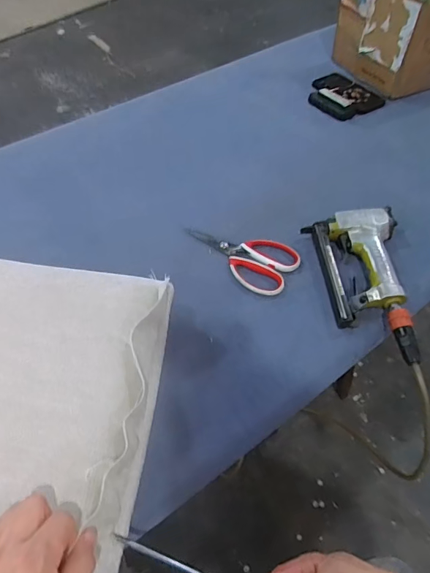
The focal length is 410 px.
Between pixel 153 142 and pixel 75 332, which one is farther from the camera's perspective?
pixel 153 142

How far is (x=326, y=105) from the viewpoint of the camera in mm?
862

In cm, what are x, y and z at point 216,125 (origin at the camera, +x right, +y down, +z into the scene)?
(0.2, -34.6, 87.2)

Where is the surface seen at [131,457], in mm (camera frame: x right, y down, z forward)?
(-87, 179, 428)

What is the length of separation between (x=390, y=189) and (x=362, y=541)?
875 mm

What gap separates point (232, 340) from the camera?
54.7cm

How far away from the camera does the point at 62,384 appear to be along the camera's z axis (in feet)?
1.454

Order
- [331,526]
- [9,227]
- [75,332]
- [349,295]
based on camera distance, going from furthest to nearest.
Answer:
[331,526] > [9,227] > [349,295] > [75,332]

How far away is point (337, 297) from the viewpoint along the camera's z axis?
1.866 feet

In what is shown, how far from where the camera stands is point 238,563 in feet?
3.211

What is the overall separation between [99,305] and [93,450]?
0.559 feet

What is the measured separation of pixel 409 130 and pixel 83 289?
28.55 inches

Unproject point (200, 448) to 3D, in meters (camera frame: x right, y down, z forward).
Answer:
(-0.017, 0.184, 0.463)

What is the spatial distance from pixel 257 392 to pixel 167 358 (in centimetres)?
12.0

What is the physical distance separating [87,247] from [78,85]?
2172mm

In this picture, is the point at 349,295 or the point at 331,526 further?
the point at 331,526

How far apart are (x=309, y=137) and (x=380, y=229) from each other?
0.289 m

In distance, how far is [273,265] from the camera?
2.011 feet

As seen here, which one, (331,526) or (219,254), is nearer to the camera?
(219,254)

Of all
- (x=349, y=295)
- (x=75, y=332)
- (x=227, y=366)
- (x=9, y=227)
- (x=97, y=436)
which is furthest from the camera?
(x=9, y=227)

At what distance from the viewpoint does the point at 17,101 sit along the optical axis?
226.0 centimetres

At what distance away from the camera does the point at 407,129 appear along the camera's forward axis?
835mm

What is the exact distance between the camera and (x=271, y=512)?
3.460 feet
